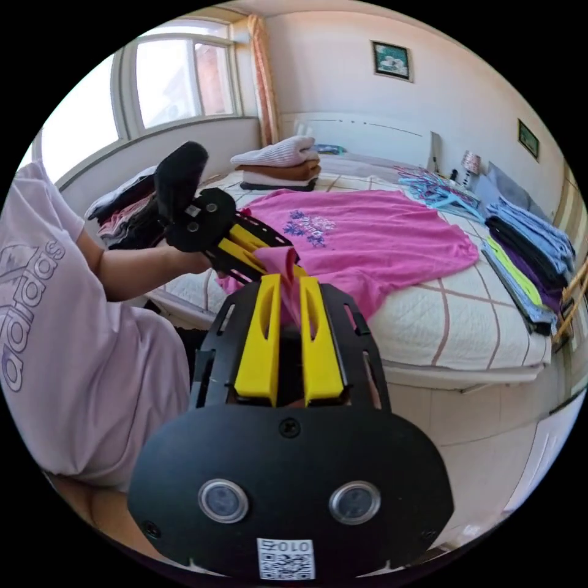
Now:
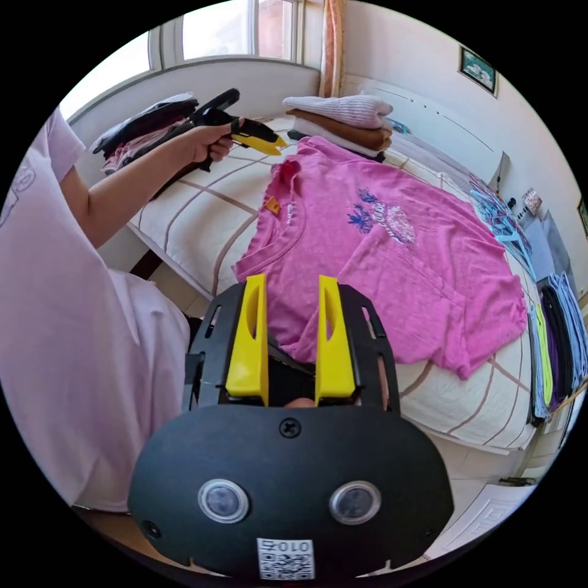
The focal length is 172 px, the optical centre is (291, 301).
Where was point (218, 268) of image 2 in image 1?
[206, 286]
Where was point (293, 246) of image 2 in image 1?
hidden
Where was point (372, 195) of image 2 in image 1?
[301, 214]
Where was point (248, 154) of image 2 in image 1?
hidden
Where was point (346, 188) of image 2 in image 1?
[282, 216]
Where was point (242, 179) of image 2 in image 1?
hidden
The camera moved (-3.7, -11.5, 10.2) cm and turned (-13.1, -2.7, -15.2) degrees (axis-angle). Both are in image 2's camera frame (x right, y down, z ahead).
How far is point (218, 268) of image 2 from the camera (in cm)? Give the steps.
Match in image 1: (206, 286)
Lens distortion: too large to triangulate
Estimated depth: about 26.6 cm
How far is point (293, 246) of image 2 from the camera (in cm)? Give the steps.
Match in image 1: hidden, so can't triangulate
Estimated depth: about 24.5 cm
